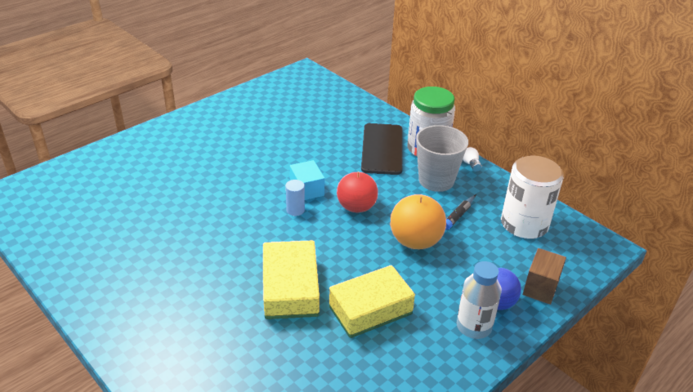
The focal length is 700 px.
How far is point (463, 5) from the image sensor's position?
1480 mm

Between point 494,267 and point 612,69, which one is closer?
point 494,267

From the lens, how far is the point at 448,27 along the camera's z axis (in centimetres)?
153.8

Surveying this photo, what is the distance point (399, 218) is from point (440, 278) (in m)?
0.104

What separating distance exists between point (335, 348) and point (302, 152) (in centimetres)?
43.5

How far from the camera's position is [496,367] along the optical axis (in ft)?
2.878

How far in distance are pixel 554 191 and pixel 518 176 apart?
56 millimetres

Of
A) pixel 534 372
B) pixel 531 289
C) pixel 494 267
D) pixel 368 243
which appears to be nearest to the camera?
pixel 494 267

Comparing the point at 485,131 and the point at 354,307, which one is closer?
the point at 354,307

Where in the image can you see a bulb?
(472, 158)

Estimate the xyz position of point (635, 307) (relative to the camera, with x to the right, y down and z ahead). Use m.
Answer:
(0.612, 0.236, 1.475)

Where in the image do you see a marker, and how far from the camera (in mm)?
[458,212], 1089 mm

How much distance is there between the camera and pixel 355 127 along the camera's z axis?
1293mm

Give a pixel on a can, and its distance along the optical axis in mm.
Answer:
(531,197), 1013 mm

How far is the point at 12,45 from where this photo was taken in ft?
6.565

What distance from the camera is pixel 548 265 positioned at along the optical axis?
0.955 metres

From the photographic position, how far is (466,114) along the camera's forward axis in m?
1.608

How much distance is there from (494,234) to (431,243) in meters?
0.121

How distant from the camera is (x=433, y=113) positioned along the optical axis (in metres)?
1.160

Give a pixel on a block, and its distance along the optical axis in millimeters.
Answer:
(543, 276), 939 millimeters

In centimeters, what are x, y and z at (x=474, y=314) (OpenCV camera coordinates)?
(16.3, 15.1, 88.6)
